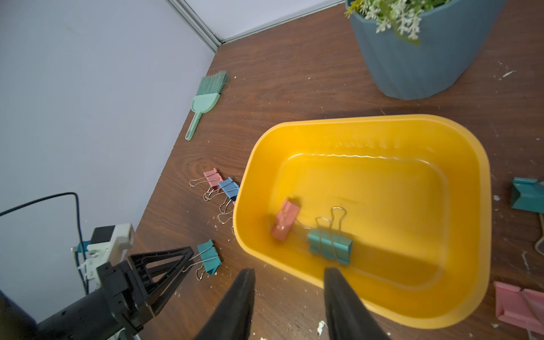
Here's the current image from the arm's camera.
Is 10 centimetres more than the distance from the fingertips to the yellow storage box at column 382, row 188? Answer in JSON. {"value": false}
